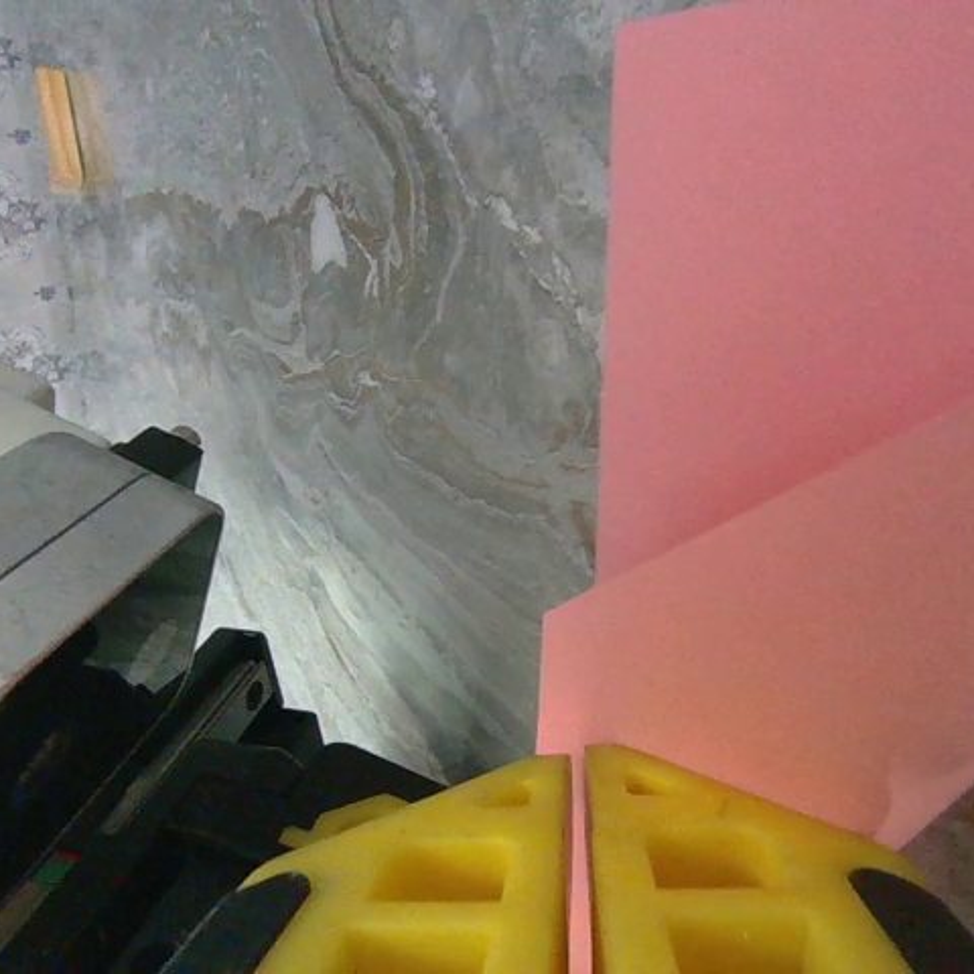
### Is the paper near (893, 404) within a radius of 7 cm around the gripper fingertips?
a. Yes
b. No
a.

